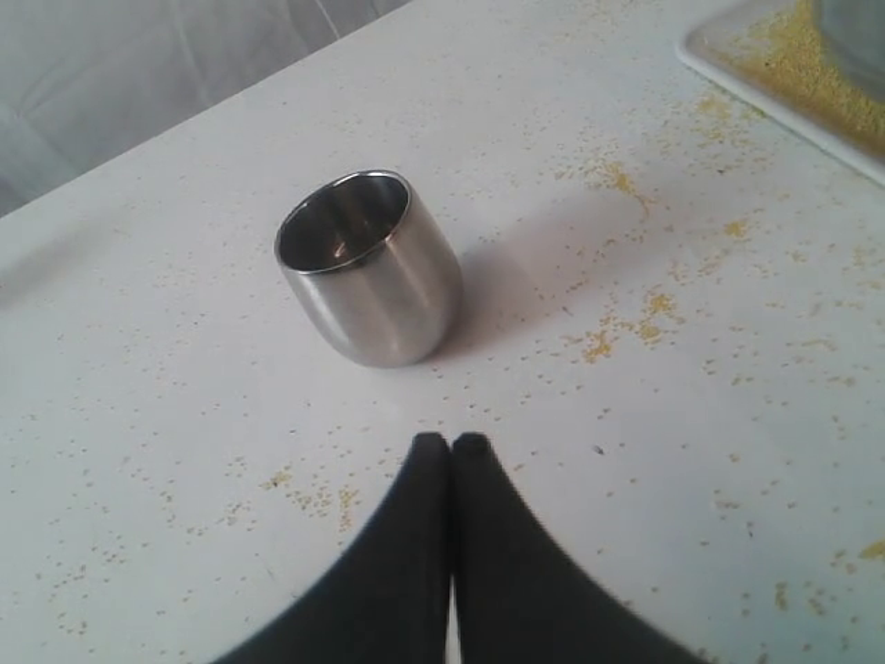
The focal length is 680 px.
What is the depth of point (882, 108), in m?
0.333
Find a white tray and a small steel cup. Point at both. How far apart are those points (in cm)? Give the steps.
White tray: at (711, 40), depth ~ 42.9 cm
Small steel cup: at (367, 259), depth ~ 27.7 cm
Difference in the image plane ~ 24.7 cm
Depth difference = 42.9 - 27.7 = 15.2 cm
Distance = sqrt(difference in the image plane**2 + depth difference**2) = sqrt(24.7**2 + 15.2**2) = 29.0 cm
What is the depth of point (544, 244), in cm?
35.6
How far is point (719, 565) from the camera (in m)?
0.218
